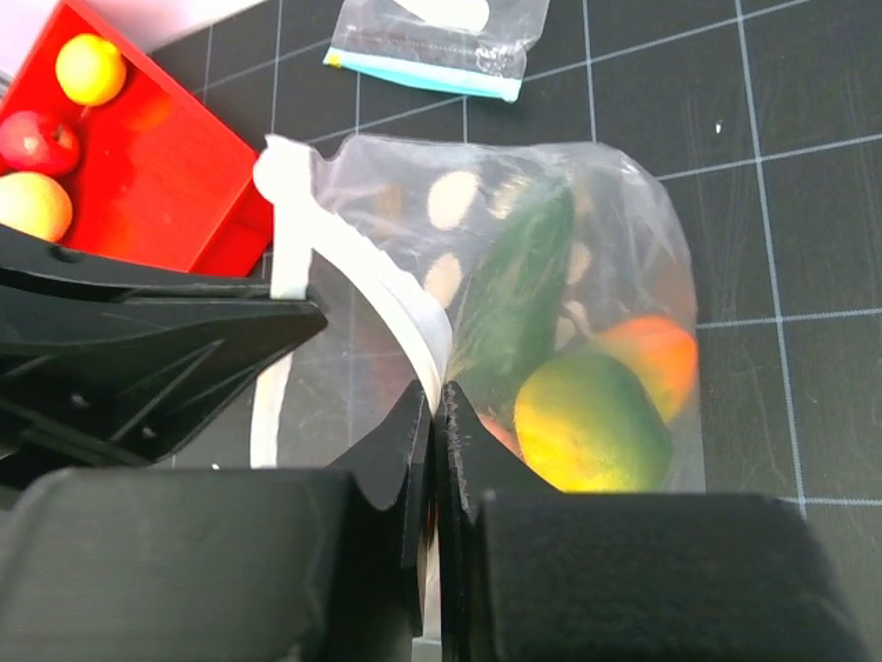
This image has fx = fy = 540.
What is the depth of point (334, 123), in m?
0.515
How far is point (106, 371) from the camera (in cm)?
16.0
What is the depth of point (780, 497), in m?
0.317
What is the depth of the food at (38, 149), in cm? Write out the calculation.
Real size ≈ 6.9 cm
Edge pixels: (35, 172), (43, 113)
Apparent size = √((43 − 35)² + (172 − 113)²) = 60 px
Distance = focal length × real size / apparent size = 540 × 6.9 / 60 = 62.1 cm
